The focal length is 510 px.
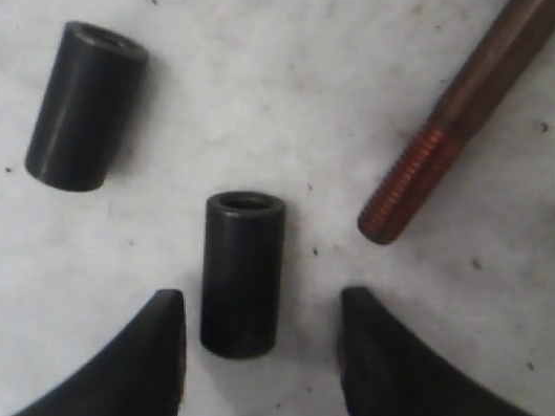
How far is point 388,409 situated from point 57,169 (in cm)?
8.0

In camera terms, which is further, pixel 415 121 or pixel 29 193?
pixel 29 193

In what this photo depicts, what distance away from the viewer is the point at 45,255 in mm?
134

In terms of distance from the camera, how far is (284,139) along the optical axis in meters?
0.113

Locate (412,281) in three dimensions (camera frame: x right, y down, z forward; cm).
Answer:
(3.0, 1.6, 11.6)

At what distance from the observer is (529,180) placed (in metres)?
0.105

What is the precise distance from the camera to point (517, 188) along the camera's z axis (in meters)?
0.106

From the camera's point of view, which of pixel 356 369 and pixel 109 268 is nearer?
pixel 356 369

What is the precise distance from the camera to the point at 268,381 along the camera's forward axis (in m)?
0.131

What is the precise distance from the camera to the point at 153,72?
0.114 m

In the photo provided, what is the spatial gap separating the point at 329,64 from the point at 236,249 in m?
0.043

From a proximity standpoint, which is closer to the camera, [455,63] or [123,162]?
[455,63]

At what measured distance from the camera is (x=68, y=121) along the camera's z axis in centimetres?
10.5

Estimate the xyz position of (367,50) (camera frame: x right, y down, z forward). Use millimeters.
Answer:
(18, -32, 104)

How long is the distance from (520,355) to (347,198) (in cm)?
5.1

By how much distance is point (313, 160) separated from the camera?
11.3 centimetres

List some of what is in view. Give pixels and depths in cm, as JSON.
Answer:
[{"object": "short black cylindrical metal sleeve", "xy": [243, 274], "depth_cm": 10.8}]

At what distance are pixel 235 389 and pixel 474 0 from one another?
0.105 m
